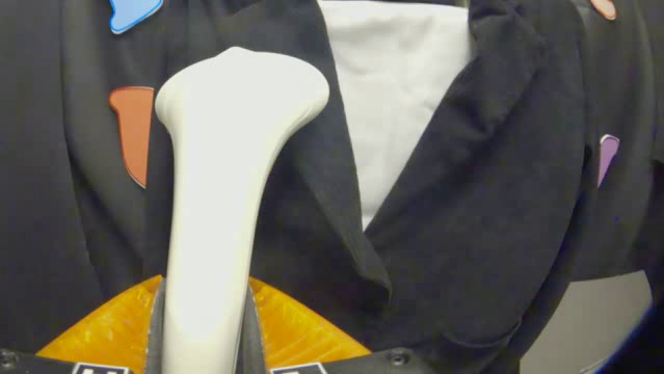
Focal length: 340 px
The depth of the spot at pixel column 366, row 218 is 26 cm.
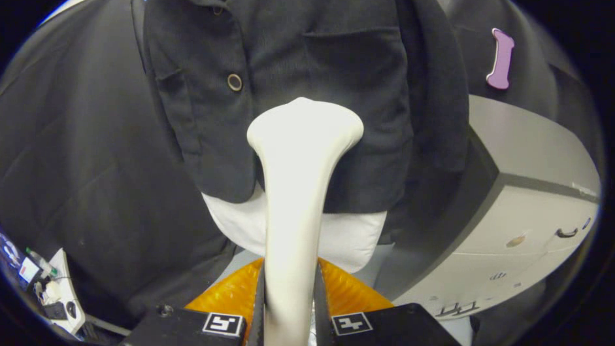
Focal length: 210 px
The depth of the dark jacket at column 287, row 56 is 18 cm.
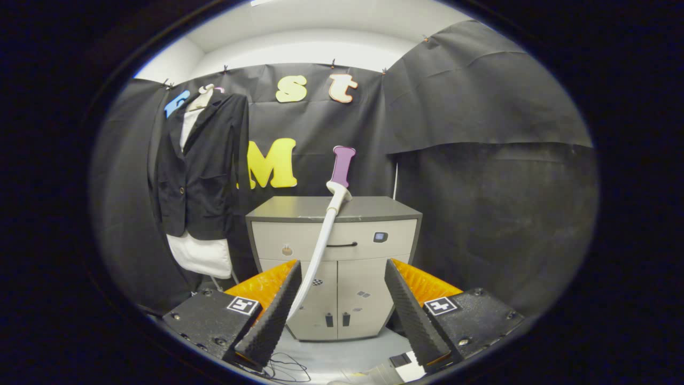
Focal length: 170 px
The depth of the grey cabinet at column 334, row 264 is 48 cm.
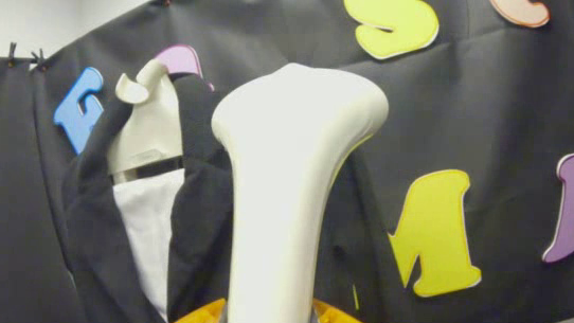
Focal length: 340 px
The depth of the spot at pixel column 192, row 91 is 36 cm.
